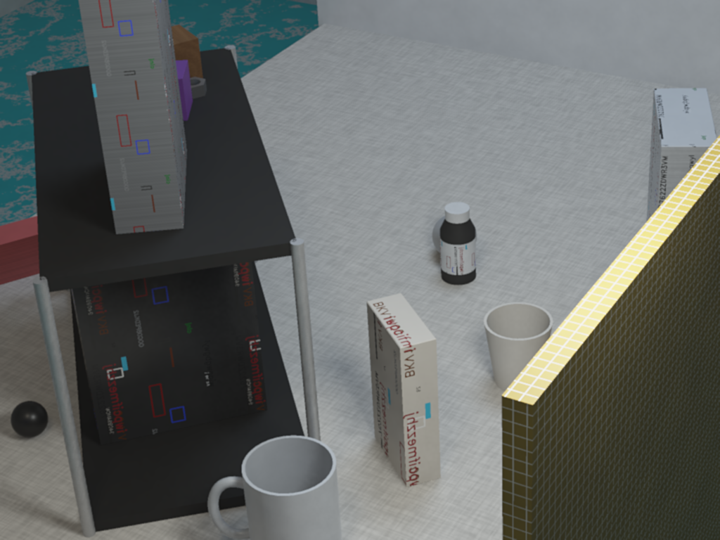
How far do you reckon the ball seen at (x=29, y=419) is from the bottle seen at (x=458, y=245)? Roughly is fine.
2 feet
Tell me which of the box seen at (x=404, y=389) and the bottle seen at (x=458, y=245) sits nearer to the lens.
The box
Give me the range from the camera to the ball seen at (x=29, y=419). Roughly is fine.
5 feet
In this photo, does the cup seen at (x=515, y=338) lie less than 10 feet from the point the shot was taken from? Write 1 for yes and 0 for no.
1
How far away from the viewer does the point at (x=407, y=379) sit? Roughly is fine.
5 feet
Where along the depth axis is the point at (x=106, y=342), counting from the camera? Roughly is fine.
5 feet
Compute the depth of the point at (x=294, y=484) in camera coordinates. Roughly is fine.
5 feet
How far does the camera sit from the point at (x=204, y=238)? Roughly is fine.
4 feet
